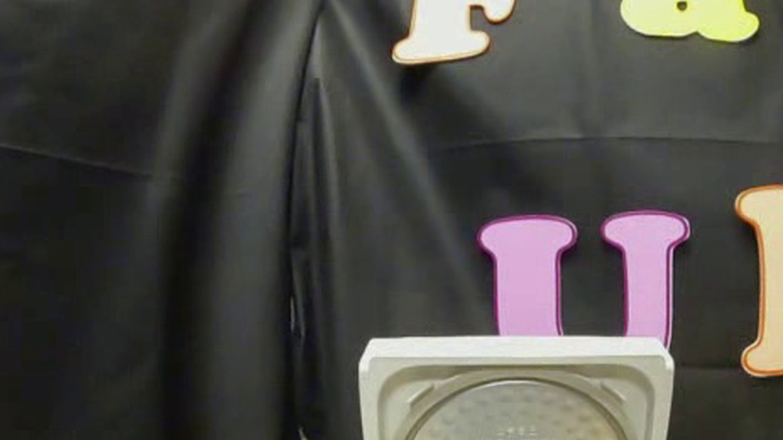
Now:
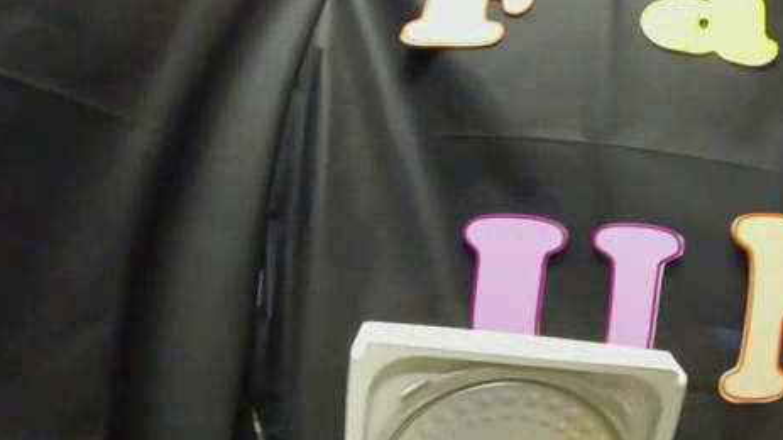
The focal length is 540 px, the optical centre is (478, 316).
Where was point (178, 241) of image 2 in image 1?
[208, 277]
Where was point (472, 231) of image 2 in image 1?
[486, 236]
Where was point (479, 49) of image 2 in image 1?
[468, 60]
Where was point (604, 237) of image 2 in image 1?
[612, 228]
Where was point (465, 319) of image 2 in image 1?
[489, 321]
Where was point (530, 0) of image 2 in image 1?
[510, 5]
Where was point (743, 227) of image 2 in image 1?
[746, 203]
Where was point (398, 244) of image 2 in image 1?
[417, 258]
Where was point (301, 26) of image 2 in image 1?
[295, 59]
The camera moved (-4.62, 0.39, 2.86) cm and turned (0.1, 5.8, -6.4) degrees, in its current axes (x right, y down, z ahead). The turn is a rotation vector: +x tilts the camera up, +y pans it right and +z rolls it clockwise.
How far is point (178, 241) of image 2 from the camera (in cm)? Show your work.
Match in image 1: (208, 277)
Lens distortion: too large to triangulate
Depth ≈ 57.8 cm
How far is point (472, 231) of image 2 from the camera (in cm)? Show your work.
Match in image 1: (486, 236)
Lens distortion: too large to triangulate
Depth ≈ 76.2 cm
